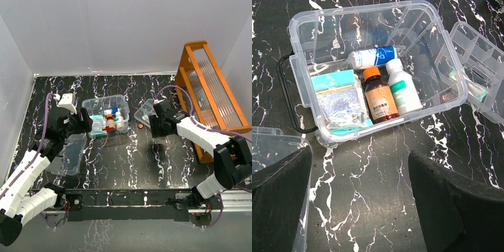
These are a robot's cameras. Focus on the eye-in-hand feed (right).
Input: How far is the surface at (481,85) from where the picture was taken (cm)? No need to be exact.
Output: 47 cm.
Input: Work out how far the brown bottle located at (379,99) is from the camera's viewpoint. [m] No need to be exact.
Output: 0.34 m.
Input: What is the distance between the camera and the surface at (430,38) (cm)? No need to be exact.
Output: 33 cm.
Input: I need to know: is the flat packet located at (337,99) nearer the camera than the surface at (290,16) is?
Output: Yes.
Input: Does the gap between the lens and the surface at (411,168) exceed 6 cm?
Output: Yes.
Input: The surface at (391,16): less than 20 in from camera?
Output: Yes.
